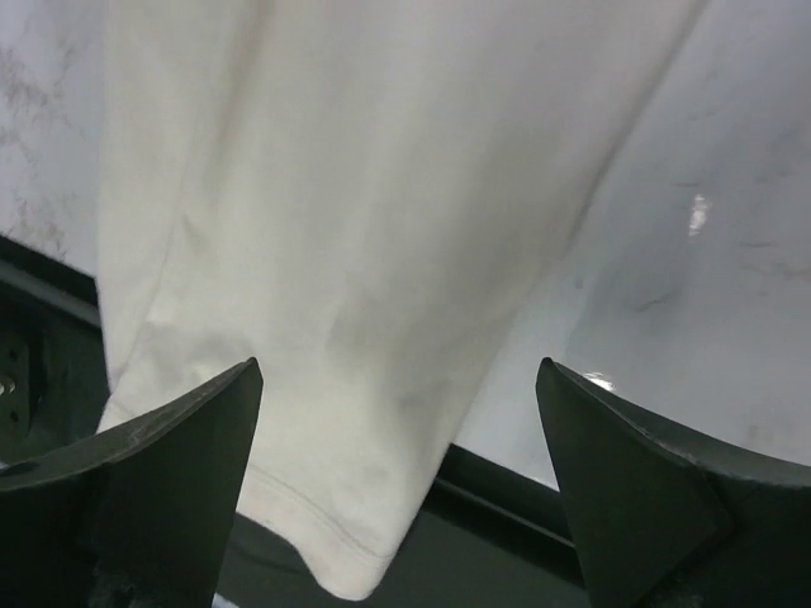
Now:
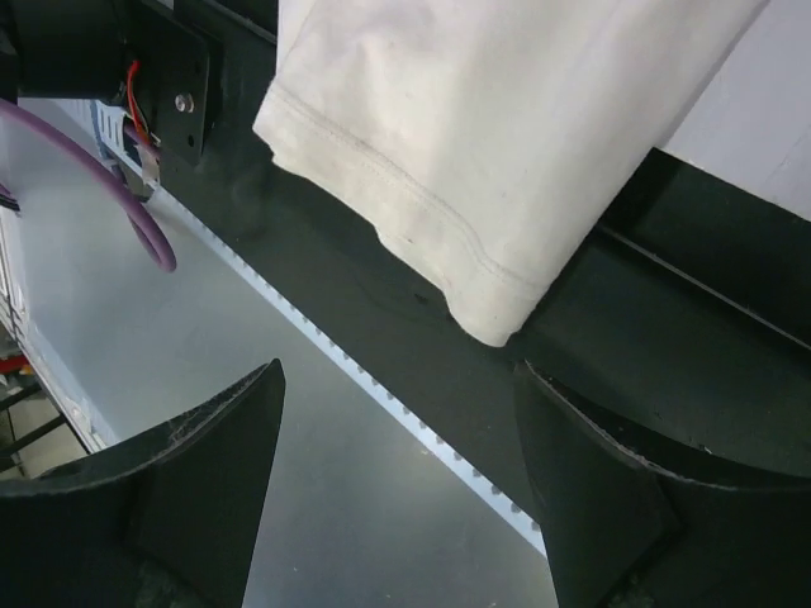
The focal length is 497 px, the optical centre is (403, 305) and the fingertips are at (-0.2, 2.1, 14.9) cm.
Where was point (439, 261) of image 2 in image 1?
[299, 537]
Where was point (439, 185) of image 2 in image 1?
[284, 476]
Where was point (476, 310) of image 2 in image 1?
[344, 581]
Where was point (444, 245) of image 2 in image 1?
[298, 524]
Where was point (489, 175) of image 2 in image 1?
[327, 468]
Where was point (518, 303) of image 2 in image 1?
[377, 572]
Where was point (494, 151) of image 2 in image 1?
[327, 450]
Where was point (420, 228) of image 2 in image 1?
[273, 510]
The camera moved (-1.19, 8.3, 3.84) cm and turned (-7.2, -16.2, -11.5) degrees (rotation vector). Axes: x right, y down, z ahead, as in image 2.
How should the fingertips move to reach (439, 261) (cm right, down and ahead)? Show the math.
Same point in image 1: (299, 537)
Lens distortion: small
Corrected for the turn = (299, 537) rotated by (7.2, 16.2, 11.5) degrees = (407, 450)
Shift in y = 450 − 261 = 189 px
Pixels from centre = 450 − 305 = 145 px
Depth = (focal length × move down − pixels from centre × move ahead) / shift = (497 × 8.3 − 145 × 3.84) / 189 = (4125.1 − 556.8) / 189 = 3568.3 / 189 = 18.9 cm
Right of the camera = (x − centre x) × depth / focal length = (439 − 403) × 18.9 / 497 = 1.4 cm
Down from the camera = (y − centre y) × depth / focal length = (261 − 305) × 18.9 / 497 = -1.7 cm
From the fingertips = (right, down, depth) − fingertips = (1.4, -1.7, 18.9) − (-0.2, 2.1, 14.9) = (1.6, -3.8, 4.0) cm
Between the fingers? no
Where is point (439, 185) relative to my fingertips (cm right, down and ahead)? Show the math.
Same point in image 1: (284, 476)
Lens distortion: small
Corrected for the turn = (284, 476) rotated by (7.2, 16.2, 11.5) degrees = (404, 393)
Shift in y = 393 − 185 = 208 px
Pixels from centre = 393 − 305 = 88 px
Depth = (focal length × move down − pixels from centre × move ahead) / shift = (497 × 8.3 − 88 × 3.84) / 208 = (4125.1 − 337.92) / 208 = 3787.18 / 208 = 18.2 cm
Right of the camera = (x − centre x) × depth / focal length = (439 − 403) × 18.2 / 497 = 1.3 cm
Down from the camera = (y − centre y) × depth / focal length = (185 − 305) × 18.2 / 497 = -4.4 cm
From the fingertips = (right, down, depth) − fingertips = (1.3, -4.4, 18.2) − (-0.2, 2.1, 14.9) = (1.5, -6.5, 3.3) cm
Between the fingers? no
